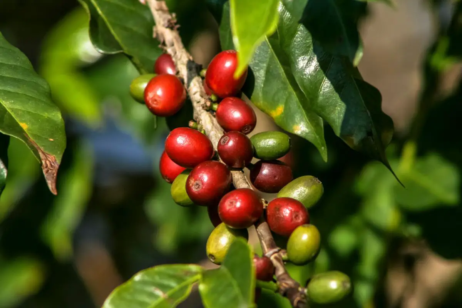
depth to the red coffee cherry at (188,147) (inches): 8.9
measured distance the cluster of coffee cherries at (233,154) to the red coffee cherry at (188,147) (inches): 0.6
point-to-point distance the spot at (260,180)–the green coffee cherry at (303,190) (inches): 0.6
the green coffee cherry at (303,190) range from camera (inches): 8.9
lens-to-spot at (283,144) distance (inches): 9.2
